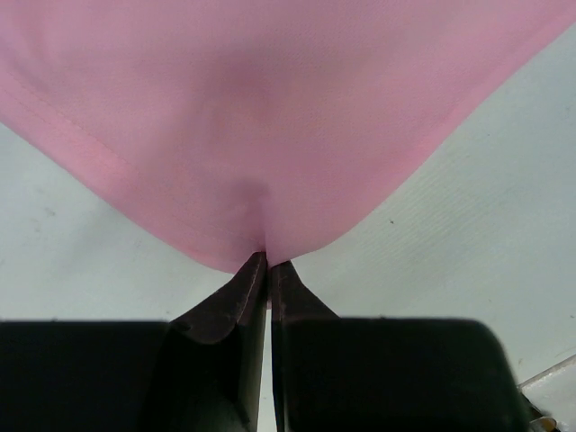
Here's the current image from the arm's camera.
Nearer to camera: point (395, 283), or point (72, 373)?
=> Point (72, 373)
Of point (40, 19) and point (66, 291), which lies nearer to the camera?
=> Point (40, 19)
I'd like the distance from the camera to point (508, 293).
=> 21.6 centimetres
